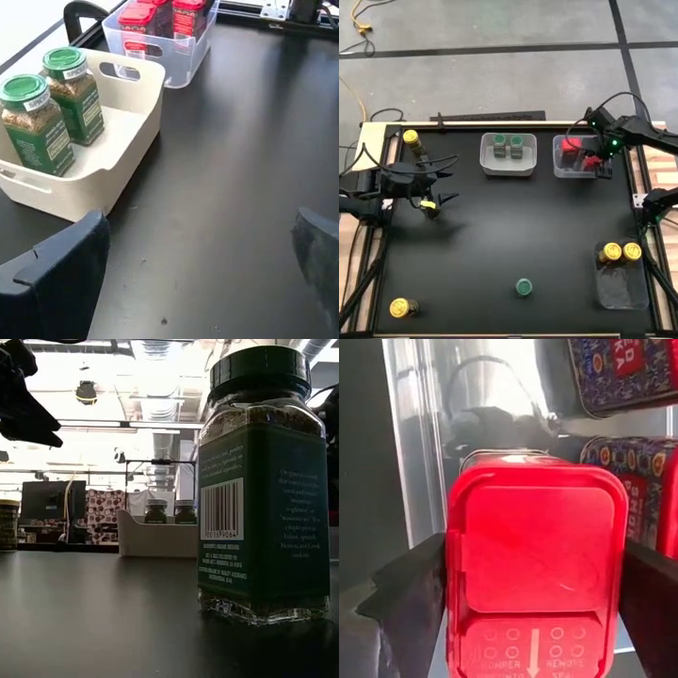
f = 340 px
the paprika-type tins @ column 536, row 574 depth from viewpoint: 86 millimetres
